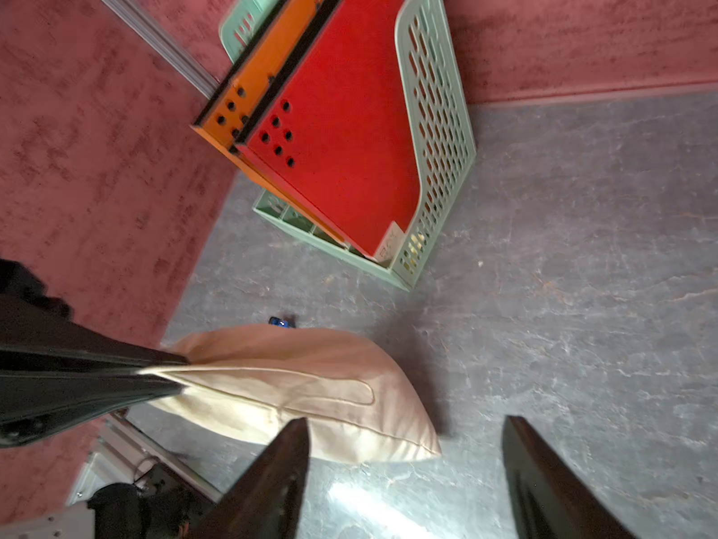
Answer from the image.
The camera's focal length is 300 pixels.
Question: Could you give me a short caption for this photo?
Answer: Robot gripper holding beige fabric near a file rack

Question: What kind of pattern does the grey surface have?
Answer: The grey surface has a stone-like, marbled pattern with thin, uneven veins.

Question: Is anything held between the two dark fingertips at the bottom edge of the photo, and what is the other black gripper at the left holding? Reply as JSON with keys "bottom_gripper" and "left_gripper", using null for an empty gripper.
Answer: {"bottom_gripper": null, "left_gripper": "beige cloth item"}

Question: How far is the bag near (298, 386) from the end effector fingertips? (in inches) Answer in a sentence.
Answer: The bag near (298, 386) sits 5.0 inches from the gripper's fingertips.

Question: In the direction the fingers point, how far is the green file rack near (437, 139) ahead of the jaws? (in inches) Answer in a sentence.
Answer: The axial distance from the jaws to the green file rack near (437, 139) is 14.5 inches.

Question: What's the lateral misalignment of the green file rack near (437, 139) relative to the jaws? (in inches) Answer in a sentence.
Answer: The off-center distance of the green file rack near (437, 139) from the gripper centerline is 1.7 inches right.

